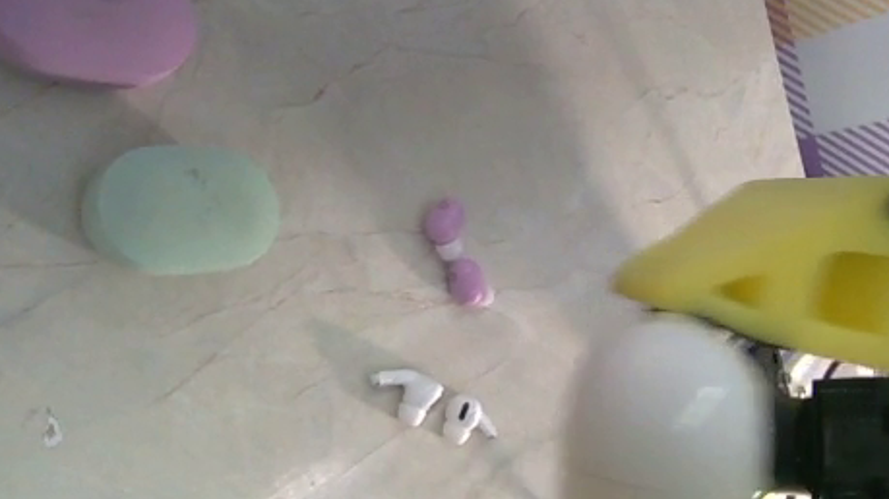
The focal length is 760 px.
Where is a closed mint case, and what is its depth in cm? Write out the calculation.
Location: (179, 205)
Edges: (82, 210), (279, 210)
Size in pixels = 279 - 82 = 197 px
Actual size ≈ 6.0 cm
Distance from the camera = focal length * actual size / size in pixels = 760 * 6.0 / 197 = 23.1 cm
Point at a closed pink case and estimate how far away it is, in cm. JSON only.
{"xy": [82, 2], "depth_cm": 22.1}
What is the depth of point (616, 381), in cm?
7.6
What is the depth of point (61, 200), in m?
0.24
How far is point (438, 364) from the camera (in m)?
0.34
